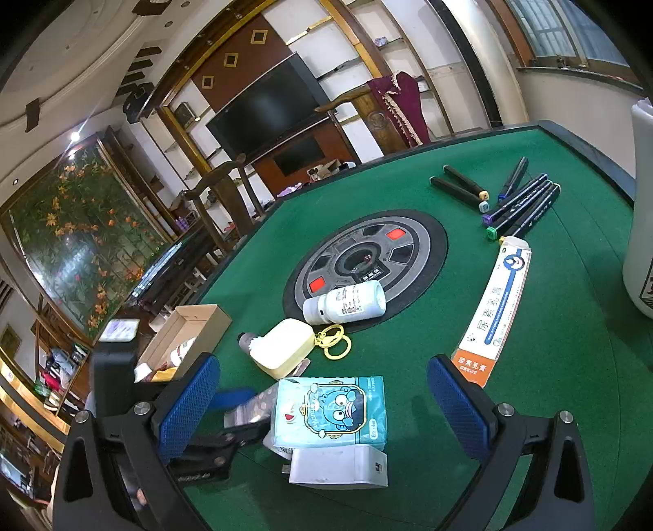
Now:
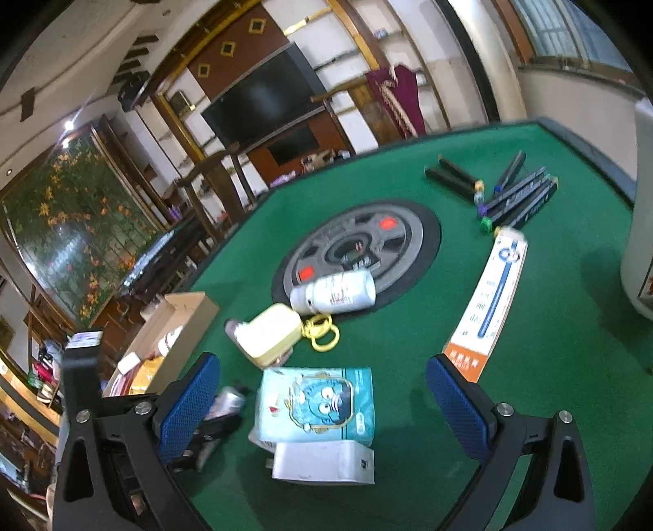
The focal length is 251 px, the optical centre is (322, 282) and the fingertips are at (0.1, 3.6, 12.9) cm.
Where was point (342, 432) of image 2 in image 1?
[356, 437]
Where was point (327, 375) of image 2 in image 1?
[340, 383]
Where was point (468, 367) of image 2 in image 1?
[476, 371]
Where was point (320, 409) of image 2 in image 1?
[335, 416]
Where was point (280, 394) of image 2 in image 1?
[295, 402]
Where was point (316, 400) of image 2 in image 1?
[330, 407]
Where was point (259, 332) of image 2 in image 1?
[273, 344]
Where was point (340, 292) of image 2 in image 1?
[352, 302]
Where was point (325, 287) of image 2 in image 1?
[336, 298]
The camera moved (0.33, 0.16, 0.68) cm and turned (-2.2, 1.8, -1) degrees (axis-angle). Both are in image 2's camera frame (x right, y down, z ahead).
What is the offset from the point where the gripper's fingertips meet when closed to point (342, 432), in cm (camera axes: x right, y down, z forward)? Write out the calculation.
In image 1: (356, 437)
Lens distortion: too large to triangulate
Estimated depth ≈ 13.4 cm
Right of the camera ≈ 1.2 cm
Down from the camera ≈ 9.2 cm
Offset = (right, down, depth) - fingertips = (1.2, 9.2, 13.4) - (0.1, 3.6, 12.9) = (1.1, 5.6, 0.5) cm
Between the fingers? no
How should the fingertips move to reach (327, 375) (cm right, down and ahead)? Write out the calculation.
In image 1: (340, 383)
Lens distortion: small
Corrected for the turn = (340, 383) rotated by (2.2, -1.8, 1) degrees = (330, 372)
Shift in x = 330 - 327 = 3 px, too small to triangulate
Estimated depth ≈ 16.5 cm
Right of the camera ≈ 0.3 cm
Down from the camera ≈ 6.4 cm
Offset = (right, down, depth) - fingertips = (0.3, 6.4, 16.5) - (0.1, 3.6, 12.9) = (0.2, 2.8, 3.6) cm
Between the fingers? no
